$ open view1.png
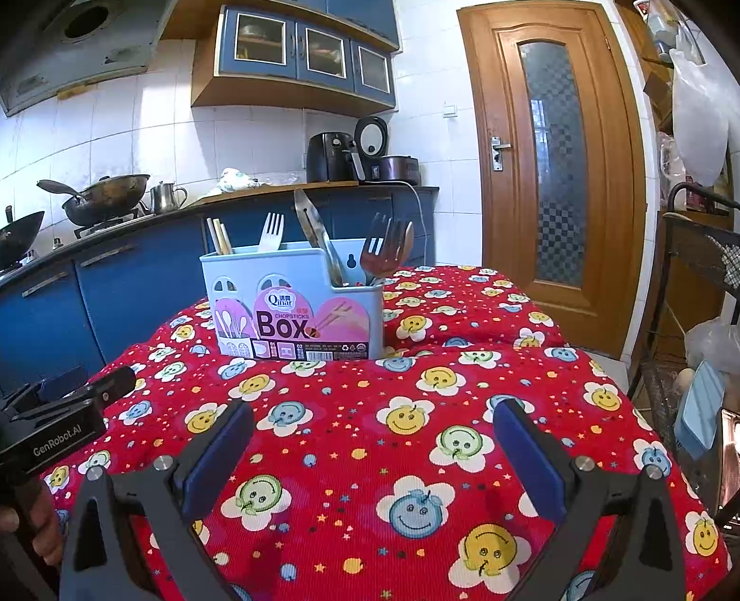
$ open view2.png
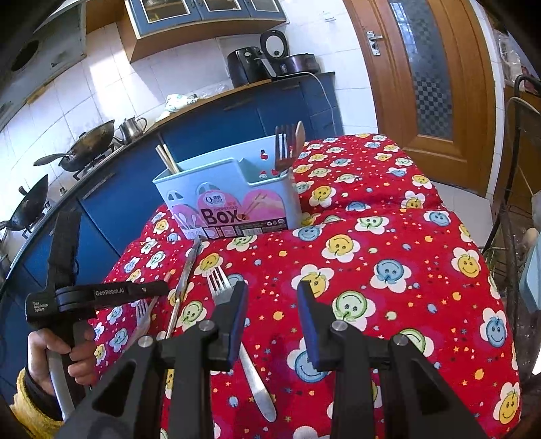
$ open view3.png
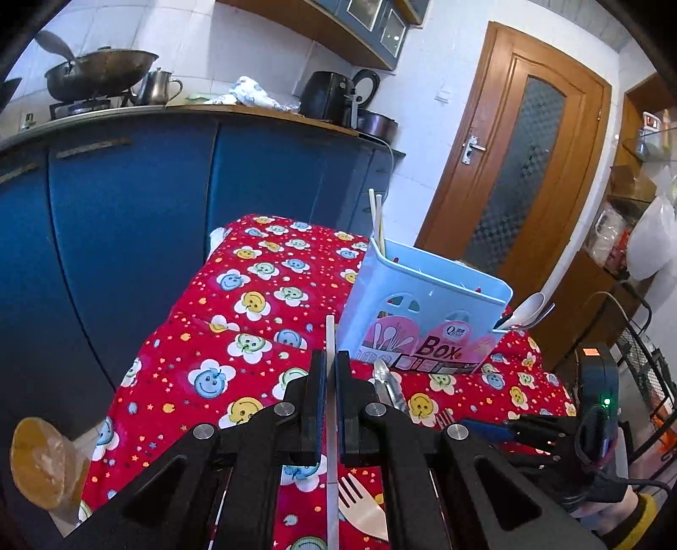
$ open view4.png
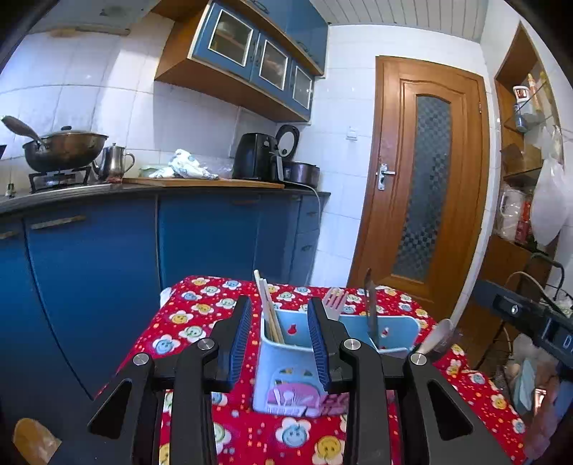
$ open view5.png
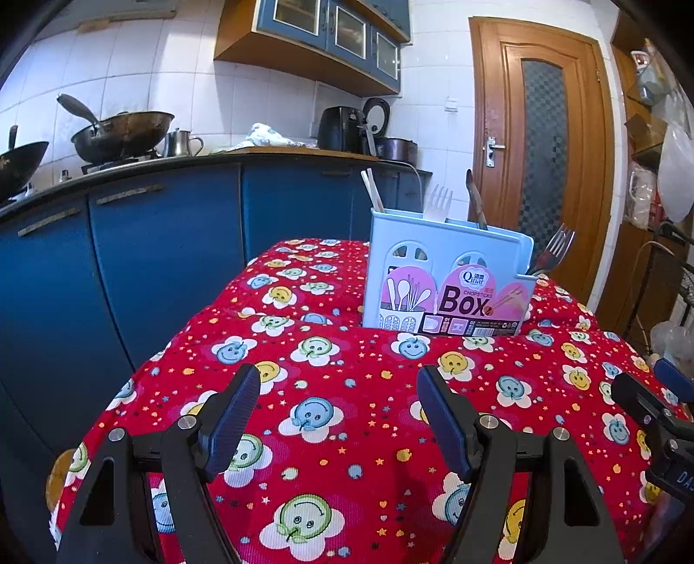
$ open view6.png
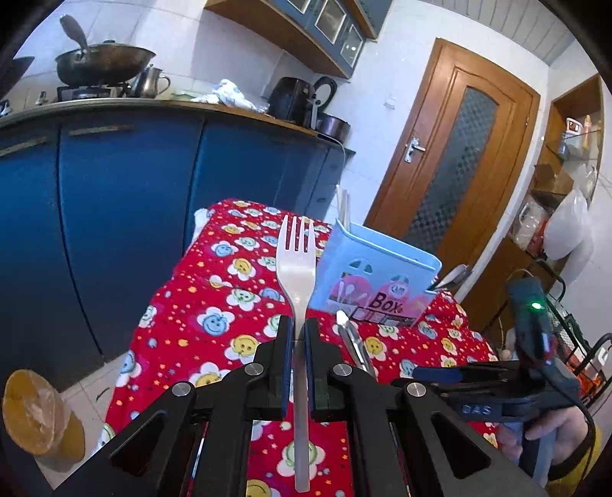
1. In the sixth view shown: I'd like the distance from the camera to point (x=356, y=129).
1.441 m
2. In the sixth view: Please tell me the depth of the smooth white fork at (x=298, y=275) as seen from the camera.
0.139 m
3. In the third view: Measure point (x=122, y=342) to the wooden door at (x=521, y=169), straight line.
1.850 m
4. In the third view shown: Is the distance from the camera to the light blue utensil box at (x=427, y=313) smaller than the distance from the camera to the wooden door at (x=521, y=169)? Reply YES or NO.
YES
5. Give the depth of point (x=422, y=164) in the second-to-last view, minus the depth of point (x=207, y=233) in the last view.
1.086 m
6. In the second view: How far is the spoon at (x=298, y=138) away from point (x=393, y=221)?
0.137 m
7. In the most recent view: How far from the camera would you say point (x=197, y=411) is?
0.062 m
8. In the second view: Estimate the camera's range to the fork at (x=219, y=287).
0.219 m
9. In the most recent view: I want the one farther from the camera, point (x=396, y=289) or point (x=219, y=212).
Point (x=219, y=212)
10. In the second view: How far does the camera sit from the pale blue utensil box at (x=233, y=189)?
0.236 m
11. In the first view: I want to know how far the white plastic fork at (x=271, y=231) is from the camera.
0.305 m
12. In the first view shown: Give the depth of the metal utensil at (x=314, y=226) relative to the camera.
0.292 m
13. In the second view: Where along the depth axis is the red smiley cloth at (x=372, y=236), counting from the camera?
0.202 m
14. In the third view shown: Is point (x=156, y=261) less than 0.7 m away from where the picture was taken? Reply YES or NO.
YES
